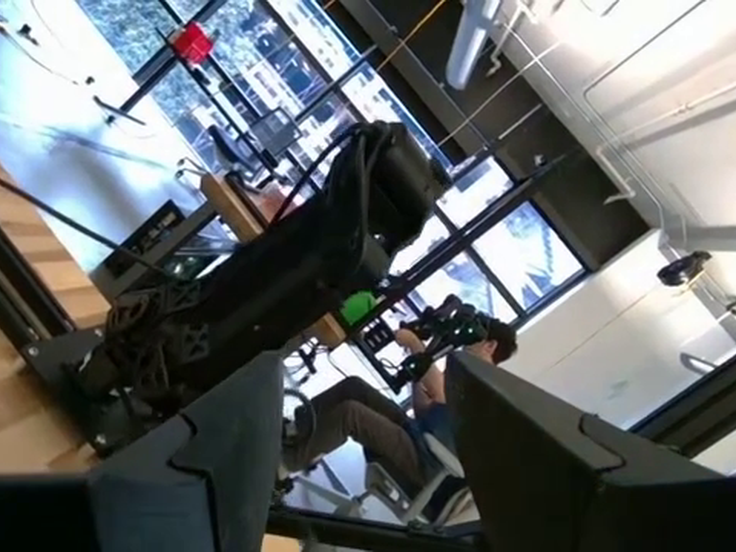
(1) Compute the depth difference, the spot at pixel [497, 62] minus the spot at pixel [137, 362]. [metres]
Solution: It's 4.19 m deeper.
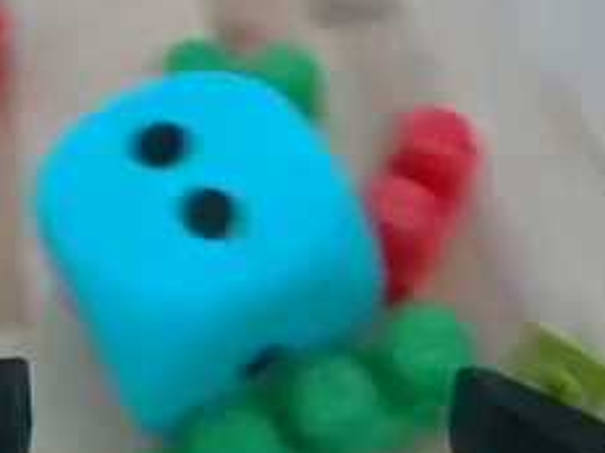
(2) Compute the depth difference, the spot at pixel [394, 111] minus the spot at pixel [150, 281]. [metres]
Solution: It's 0.13 m deeper.
